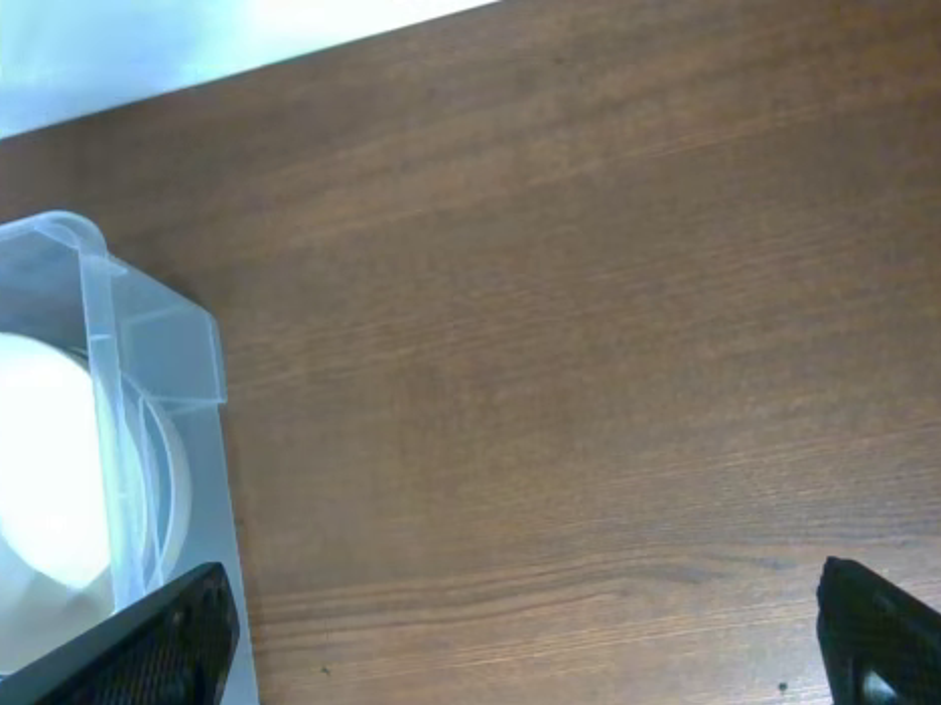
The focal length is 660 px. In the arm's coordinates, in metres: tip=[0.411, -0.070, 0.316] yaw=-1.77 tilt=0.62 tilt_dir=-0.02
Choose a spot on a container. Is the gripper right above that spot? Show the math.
Container: pixel (27, 278)
Spot straight below the gripper: (578, 505)
Offset right in the picture: about -0.320 m
Offset up in the picture: about 0.130 m
Picture right, in the arm's axes = (cos(yaw), sin(yaw)) = (cos(-1.77), sin(-1.77)) = (-0.198, -0.980)
Picture up, in the arm's axes = (-sin(yaw), cos(yaw)) = (0.980, -0.198)
Move = offset right * picture right + offset up * picture up = -0.320 * (-0.198, -0.980) + 0.130 * (0.980, -0.198) = (0.191, 0.288) m
New position = tip + move = (0.411, -0.070) + (0.191, 0.288) = (0.602, 0.218) m
Distance to move = sqrt(0.191^2 + 0.288^2) = 0.346 m
Lined up (within 0.02 m)? 0.346 >= 0.02, so no
